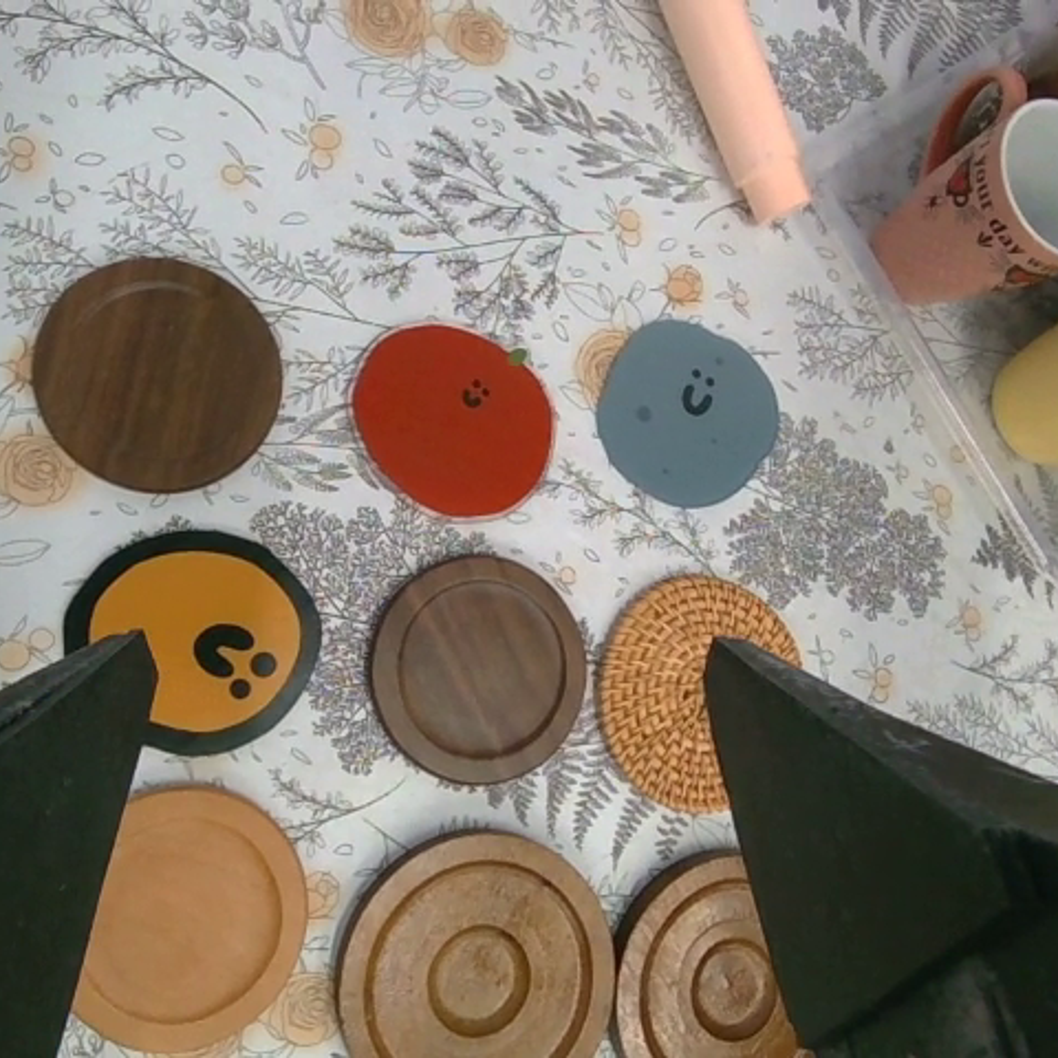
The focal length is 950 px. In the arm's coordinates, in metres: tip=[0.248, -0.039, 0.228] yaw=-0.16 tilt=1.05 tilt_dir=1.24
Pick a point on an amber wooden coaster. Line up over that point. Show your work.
Amber wooden coaster: pixel (477, 970)
Spot straight below the gripper: (265, 675)
Gap right in the picture ~ 0.083 m
Gap up in the picture ~ -0.111 m
Picture right, in the arm's axes = (cos(yaw), sin(yaw)) = (cos(-0.16), sin(-0.16)) = (0.987, -0.159)
Picture up, in the arm's axes = (-sin(yaw), cos(yaw)) = (0.159, 0.987)
Move = gap right * picture right + gap up * picture up = 0.083 * (0.987, -0.159) + (-0.111) * (0.159, 0.987) = (0.064, -0.123) m
Goal = tip + move = (0.248, -0.039) + (0.064, -0.123) = (0.312, -0.162) m
Length of the move = sqrt(0.064**2 + (-0.123)**2) = 0.139 m
Already lined up (within 0.02 m)? 0.139 >= 0.02, so no
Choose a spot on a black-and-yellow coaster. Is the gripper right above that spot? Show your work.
Black-and-yellow coaster: pixel (197, 589)
Spot straight below the gripper: (265, 675)
Gap right in the picture ~ -0.026 m
Gap up in the picture ~ 0.030 m
Picture right, in the arm's axes = (cos(yaw), sin(yaw)) = (cos(-0.16), sin(-0.16)) = (0.987, -0.159)
Picture up, in the arm's axes = (-sin(yaw), cos(yaw)) = (0.159, 0.987)
Move = gap right * picture right + gap up * picture up = -0.026 * (0.987, -0.159) + 0.030 * (0.159, 0.987) = (-0.021, 0.034) m
Goal = tip + move = (0.248, -0.039) + (-0.021, 0.034) = (0.227, -0.005) m
Length of the move = sqrt((-0.021)**2 + 0.034**2) = 0.040 m
Lined up (within 0.02 m)? 0.040 >= 0.02, so no
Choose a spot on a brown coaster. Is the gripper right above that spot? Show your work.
Brown coaster: pixel (477, 651)
Spot straight below the gripper: (265, 675)
Gap right in the picture ~ 0.082 m
Gap up in the picture ~ 0.009 m
Picture right, in the arm's axes = (cos(yaw), sin(yaw)) = (cos(-0.16), sin(-0.16)) = (0.987, -0.159)
Picture up, in the arm's axes = (-sin(yaw), cos(yaw)) = (0.159, 0.987)
Move = gap right * picture right + gap up * picture up = 0.082 * (0.987, -0.159) + 0.009 * (0.159, 0.987) = (0.082, -0.004) m
Goal = tip + move = (0.248, -0.039) + (0.082, -0.004) = (0.330, -0.043) m
Length of the move = sqrt(0.082**2 + (-0.004)**2) = 0.082 m
Lined up (within 0.02 m)? 0.082 >= 0.02, so no
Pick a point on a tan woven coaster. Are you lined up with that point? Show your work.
Tan woven coaster: pixel (691, 611)
Spot straight below the gripper: (265, 675)
Gap right in the picture ~ 0.178 m
Gap up in the picture ~ 0.028 m
Picture right, in the arm's axes = (cos(yaw), sin(yaw)) = (cos(-0.16), sin(-0.16)) = (0.987, -0.159)
Picture up, in the arm's axes = (-sin(yaw), cos(yaw)) = (0.159, 0.987)
Move = gap right * picture right + gap up * picture up = 0.178 * (0.987, -0.159) + 0.028 * (0.159, 0.987) = (0.180, -0.001) m
Goal = tip + move = (0.248, -0.039) + (0.180, -0.001) = (0.428, -0.040) m
Length of the move = sqrt(0.180**2 + (-0.001)**2) = 0.180 m
Lined up (within 0.02 m)? 0.180 >= 0.02, so no
